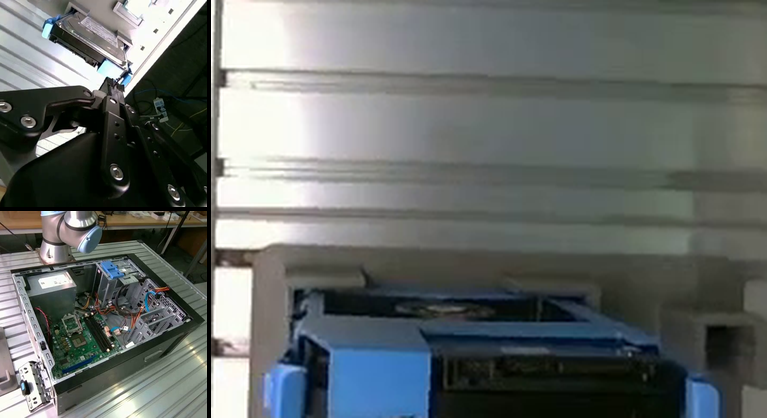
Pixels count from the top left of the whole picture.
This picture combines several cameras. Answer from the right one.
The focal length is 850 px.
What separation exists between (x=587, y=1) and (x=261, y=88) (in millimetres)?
152

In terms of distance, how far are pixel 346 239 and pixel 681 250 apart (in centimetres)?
15.1

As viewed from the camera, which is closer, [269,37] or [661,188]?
[269,37]

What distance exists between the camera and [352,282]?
344 millimetres

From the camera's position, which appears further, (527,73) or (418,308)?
(527,73)

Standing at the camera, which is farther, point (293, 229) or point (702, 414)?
point (293, 229)

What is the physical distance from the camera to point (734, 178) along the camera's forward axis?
40.3 centimetres

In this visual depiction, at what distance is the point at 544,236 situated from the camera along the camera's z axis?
0.39 meters

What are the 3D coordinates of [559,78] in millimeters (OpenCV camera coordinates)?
(31, -59, 387)

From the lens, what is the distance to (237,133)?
360mm

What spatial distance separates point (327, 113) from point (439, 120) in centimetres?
5.0

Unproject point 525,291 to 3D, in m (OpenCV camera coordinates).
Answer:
(0.014, 0.034, 0.359)

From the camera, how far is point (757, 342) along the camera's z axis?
0.36 m

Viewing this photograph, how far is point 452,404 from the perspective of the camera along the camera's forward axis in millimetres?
223

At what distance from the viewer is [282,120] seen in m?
0.36

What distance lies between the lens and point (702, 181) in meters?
0.40

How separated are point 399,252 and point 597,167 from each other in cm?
9.7
